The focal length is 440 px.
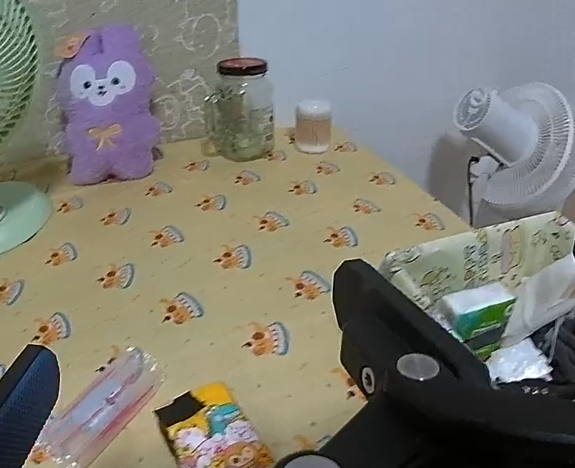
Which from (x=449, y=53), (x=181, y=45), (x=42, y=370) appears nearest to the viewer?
(x=42, y=370)

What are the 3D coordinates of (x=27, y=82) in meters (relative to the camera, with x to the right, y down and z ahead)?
(-0.260, -0.155, 0.373)

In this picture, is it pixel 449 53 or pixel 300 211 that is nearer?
pixel 300 211

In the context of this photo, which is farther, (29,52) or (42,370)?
(29,52)

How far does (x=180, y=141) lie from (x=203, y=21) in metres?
0.20

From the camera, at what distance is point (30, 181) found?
55.5 cm

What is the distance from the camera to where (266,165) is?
61.9 cm

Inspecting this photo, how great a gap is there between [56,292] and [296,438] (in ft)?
0.86

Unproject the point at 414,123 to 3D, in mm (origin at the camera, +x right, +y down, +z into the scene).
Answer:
(266, -224, 866)

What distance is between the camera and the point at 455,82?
85.5 centimetres

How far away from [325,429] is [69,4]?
24.18 inches

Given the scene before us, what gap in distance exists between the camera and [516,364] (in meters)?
0.28

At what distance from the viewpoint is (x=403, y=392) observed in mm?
63

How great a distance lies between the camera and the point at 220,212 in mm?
507

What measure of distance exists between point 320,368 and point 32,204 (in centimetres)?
39.8

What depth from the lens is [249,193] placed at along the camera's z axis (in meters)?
0.55

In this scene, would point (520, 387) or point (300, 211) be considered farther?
point (300, 211)

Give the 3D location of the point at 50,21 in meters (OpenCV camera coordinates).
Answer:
(-0.331, -0.307, 0.512)

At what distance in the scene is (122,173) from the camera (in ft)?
1.85

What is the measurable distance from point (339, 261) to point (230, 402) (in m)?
0.21

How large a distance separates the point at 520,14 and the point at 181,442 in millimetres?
1063

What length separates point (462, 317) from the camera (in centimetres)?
26.2

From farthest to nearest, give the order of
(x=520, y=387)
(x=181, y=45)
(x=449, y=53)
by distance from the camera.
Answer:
(x=449, y=53) → (x=181, y=45) → (x=520, y=387)
